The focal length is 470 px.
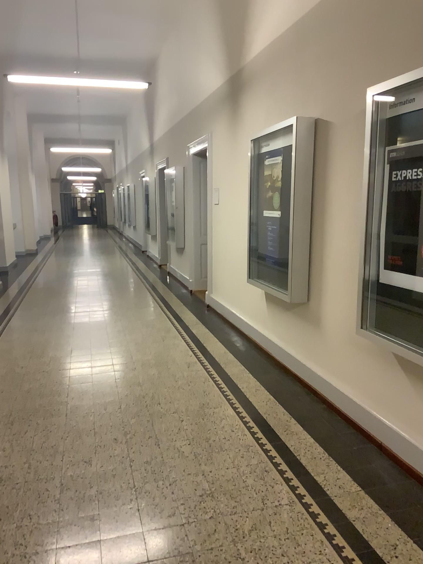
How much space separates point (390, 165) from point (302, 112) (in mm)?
1331

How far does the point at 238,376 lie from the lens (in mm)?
4117

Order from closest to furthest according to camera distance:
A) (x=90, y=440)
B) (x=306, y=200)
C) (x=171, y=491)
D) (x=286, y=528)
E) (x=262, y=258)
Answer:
(x=286, y=528) < (x=171, y=491) < (x=90, y=440) < (x=306, y=200) < (x=262, y=258)

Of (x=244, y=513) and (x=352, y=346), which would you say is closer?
(x=244, y=513)

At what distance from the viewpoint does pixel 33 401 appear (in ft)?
12.1

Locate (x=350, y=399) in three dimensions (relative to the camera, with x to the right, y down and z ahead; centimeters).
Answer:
(99, 87, 330)

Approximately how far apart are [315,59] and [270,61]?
949 millimetres

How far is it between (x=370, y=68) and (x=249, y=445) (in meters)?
2.51

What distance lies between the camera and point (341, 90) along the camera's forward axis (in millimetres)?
3277

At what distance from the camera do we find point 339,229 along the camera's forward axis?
3.42m

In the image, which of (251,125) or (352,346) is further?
(251,125)

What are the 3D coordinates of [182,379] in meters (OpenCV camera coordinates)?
(-0.24, 0.91, 4.13)

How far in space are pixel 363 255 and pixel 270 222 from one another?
4.66 feet

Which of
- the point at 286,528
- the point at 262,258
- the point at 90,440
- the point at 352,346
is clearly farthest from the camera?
the point at 262,258

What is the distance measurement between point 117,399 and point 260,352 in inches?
68.8

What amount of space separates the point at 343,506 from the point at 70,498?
4.69 ft

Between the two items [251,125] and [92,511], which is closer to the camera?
[92,511]

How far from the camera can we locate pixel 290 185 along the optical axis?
3.95 meters

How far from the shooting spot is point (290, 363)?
14.1 feet

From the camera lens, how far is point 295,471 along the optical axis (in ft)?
8.89

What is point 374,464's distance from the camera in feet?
9.10

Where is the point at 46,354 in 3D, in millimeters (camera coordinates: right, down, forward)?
(-1667, 801, 4746)

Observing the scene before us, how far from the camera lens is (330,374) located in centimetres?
360
